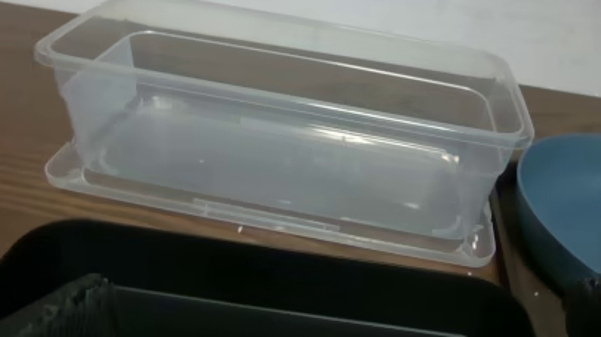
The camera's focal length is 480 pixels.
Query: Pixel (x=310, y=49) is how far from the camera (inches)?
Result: Estimated at 15.7 in.
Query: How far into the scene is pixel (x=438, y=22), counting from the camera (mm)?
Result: It's about 559 mm away.
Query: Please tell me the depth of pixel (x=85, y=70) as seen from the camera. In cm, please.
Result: Maybe 30.9 cm.
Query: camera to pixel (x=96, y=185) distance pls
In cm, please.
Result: It's roughly 36.0 cm from the lens.
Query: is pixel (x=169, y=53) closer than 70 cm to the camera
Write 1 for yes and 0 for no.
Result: 1
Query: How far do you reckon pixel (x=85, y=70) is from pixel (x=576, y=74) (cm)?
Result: About 55.0 cm apart.
